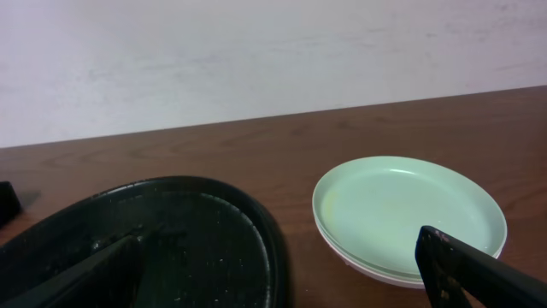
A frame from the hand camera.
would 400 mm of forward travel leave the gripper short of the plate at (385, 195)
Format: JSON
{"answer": false}
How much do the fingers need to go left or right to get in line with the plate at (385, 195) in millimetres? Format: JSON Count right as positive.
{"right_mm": 139}
